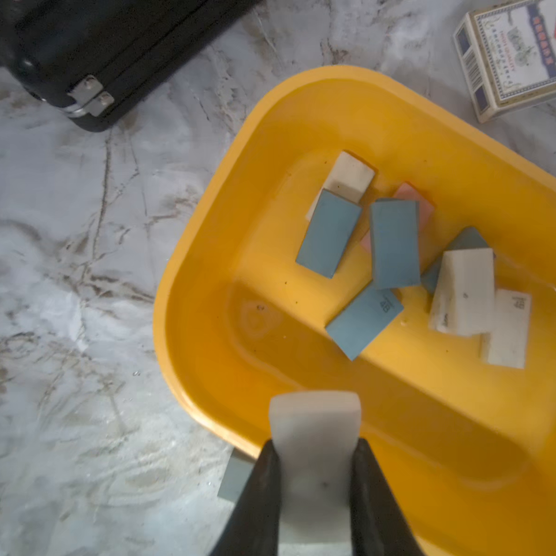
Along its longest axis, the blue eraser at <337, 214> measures 42 millimetres.
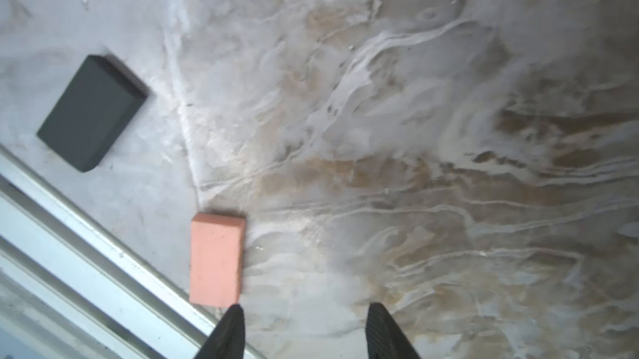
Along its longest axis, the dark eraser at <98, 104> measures 46 millimetres.
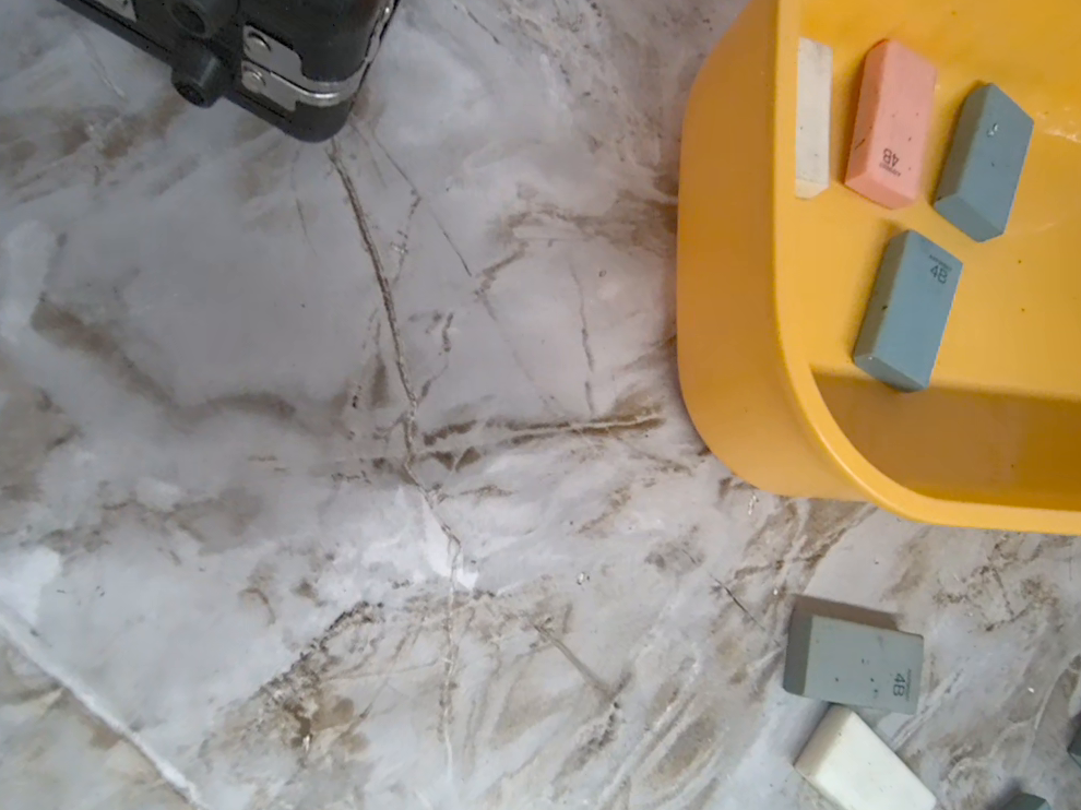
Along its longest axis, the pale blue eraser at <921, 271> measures 47 millimetres.
